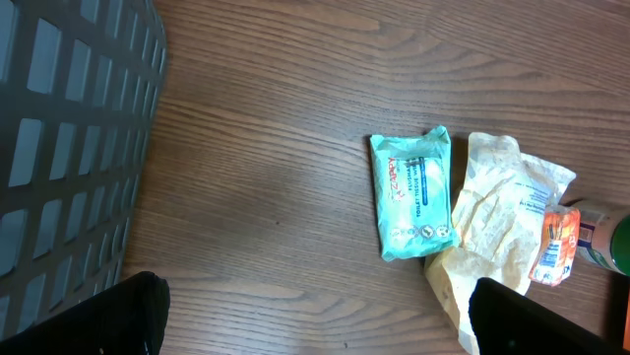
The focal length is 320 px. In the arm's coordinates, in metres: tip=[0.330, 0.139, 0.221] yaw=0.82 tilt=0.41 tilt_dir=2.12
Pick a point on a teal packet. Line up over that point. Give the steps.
Teal packet: at (409, 159)
Where the gripper would land: (289, 197)
Offset right in the image ≈ 0.114 m
Offset up in the image ≈ 0.039 m
Image right, in the arm's axes = (cos(yaw), sin(yaw)) = (cos(0.82), sin(0.82)) = (0.682, 0.731)
Image up, in the arm's axes = (-sin(yaw), cos(yaw)) = (-0.731, 0.682)
Move = offset right · image right + offset up · image up = 0.114 · (0.682, 0.731) + 0.039 · (-0.731, 0.682) = (0.049, 0.110) m
Goal = tip + move = (0.330, 0.139) + (0.049, 0.110) = (0.379, 0.249) m
Distance to move = √(0.049² + 0.110²) = 0.120 m
Already lined up (within 0.02 m)? 0.120 ≥ 0.02, so no
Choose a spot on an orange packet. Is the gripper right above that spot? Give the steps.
Orange packet: at (552, 266)
Where the gripper would land: (289, 197)
Offset right in the image ≈ 0.255 m
Offset up in the image ≈ -0.064 m
Image right, in the arm's axes = (cos(yaw), sin(yaw)) = (cos(0.82), sin(0.82)) = (0.682, 0.731)
Image up, in the arm's axes = (-sin(yaw), cos(yaw)) = (-0.731, 0.682)
Move = offset right · image right + offset up · image up = 0.255 · (0.682, 0.731) + (-0.064) · (-0.731, 0.682) = (0.221, 0.143) m
Goal = tip + move = (0.330, 0.139) + (0.221, 0.143) = (0.551, 0.282) m
Distance to move = √(0.221² + 0.143²) = 0.263 m
Lined up (within 0.02 m)? 0.263 ≥ 0.02, so no
